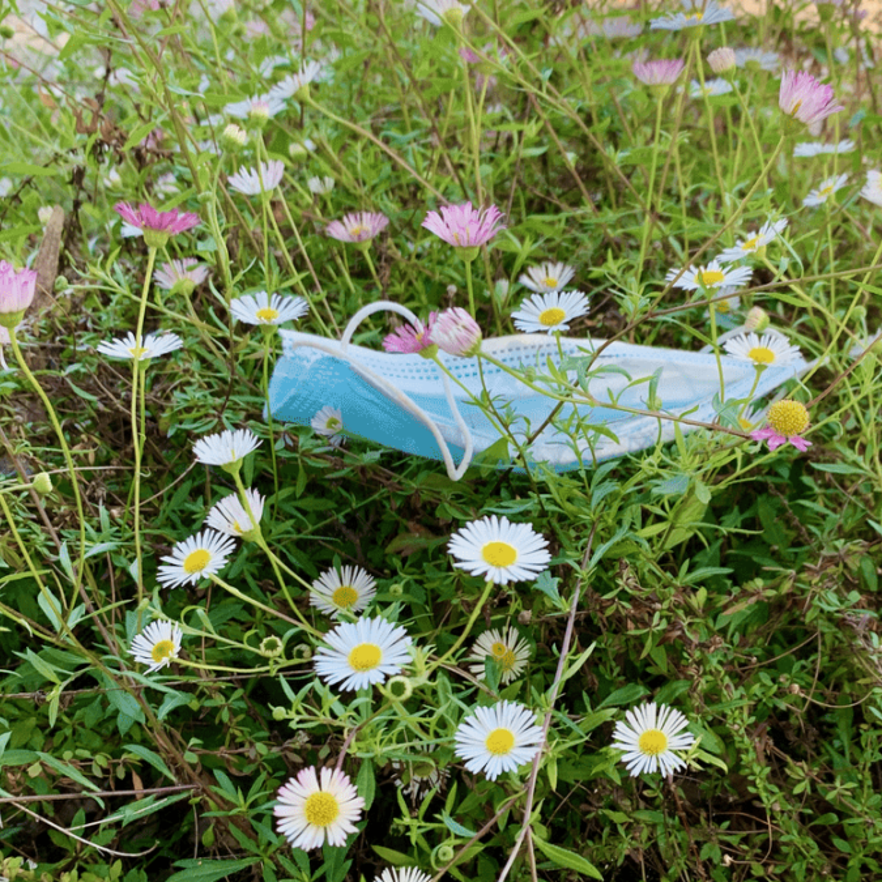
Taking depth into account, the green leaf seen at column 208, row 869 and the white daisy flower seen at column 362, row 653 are 76mm apart.
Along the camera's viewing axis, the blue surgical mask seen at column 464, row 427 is 412mm out.
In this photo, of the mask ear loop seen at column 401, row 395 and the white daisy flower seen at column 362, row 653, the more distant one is the mask ear loop.
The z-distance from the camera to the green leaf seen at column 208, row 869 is 374mm.
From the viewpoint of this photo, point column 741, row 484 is 489mm away.
